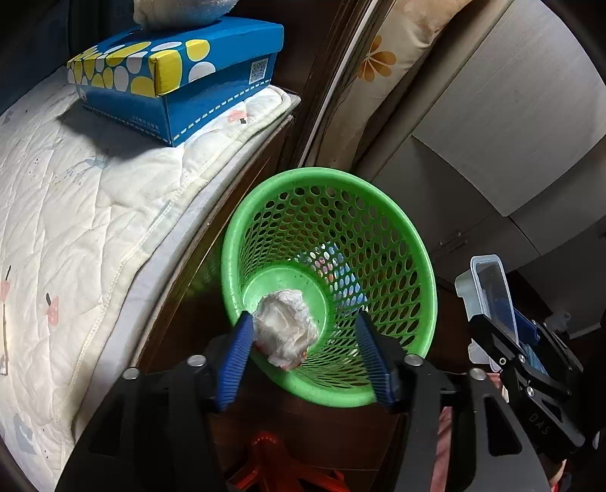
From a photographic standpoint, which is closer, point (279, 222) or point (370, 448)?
point (279, 222)

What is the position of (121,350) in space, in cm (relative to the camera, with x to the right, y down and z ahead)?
(-11.2, 5.8, 10.4)

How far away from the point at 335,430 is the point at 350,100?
3.222 feet

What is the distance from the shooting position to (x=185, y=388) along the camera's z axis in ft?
0.197

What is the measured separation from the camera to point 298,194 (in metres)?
0.287

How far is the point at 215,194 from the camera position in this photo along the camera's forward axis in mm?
164

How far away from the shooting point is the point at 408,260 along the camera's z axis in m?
0.316

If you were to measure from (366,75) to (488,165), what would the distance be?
0.356 meters

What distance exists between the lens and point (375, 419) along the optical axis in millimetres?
653

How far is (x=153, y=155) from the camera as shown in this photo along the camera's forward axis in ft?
0.486

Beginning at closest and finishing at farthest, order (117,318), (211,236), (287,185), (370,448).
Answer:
1. (117,318)
2. (211,236)
3. (287,185)
4. (370,448)

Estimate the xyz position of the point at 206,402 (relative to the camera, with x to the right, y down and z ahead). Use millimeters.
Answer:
(-31, 47, 60)

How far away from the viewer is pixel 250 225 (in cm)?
22.8

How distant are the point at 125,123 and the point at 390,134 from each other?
0.633 meters

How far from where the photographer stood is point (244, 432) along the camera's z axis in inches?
21.13

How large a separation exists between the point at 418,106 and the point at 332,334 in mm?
550

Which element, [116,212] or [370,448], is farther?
[370,448]

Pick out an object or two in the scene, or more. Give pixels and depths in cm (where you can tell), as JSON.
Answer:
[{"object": "crumpled white paper wad", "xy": [286, 327]}, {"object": "green basket", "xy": [417, 273], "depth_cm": 30.8}]
